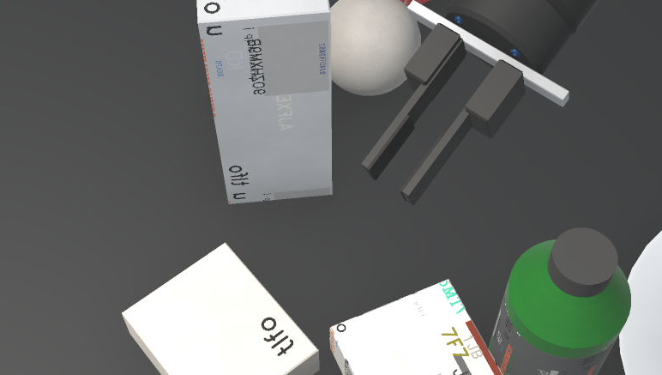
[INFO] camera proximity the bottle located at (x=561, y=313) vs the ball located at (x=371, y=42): bottle
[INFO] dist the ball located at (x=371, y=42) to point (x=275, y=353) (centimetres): 20.0
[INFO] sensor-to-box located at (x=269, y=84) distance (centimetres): 53.7
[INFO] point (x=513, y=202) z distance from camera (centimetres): 63.3
